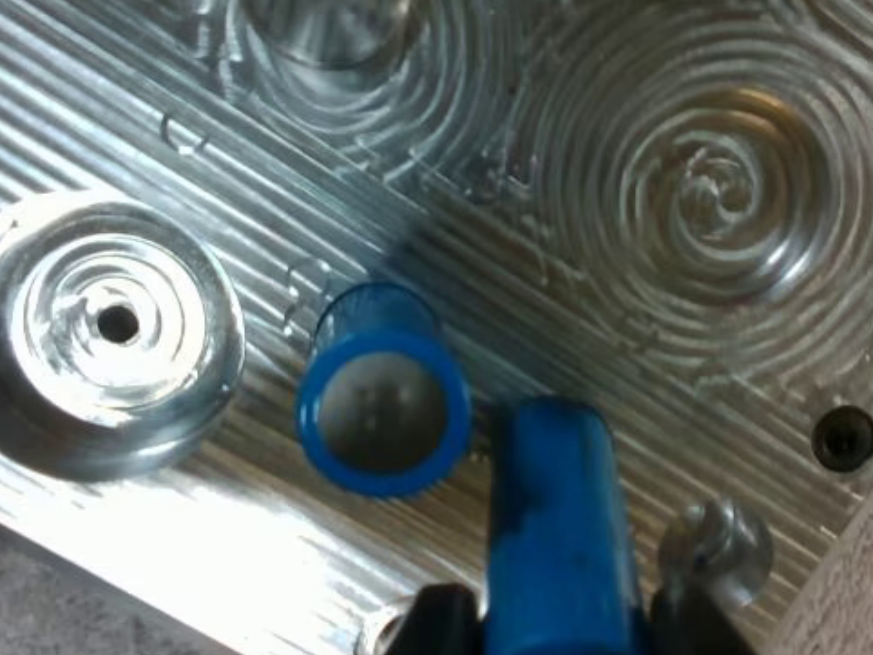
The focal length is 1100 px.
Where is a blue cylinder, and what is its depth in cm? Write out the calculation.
Position in the image: (384, 400)
Opposite edges: (299, 390), (466, 390)
Size in the image = 466 - 299 = 167 px
Physical size ≈ 1.7 cm
Distance = focal length × physical size / size in the image = 1100 × 1.7 / 167 = 11.2 cm
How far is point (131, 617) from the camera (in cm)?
21.5
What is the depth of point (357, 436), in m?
0.11
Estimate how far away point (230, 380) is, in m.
0.15
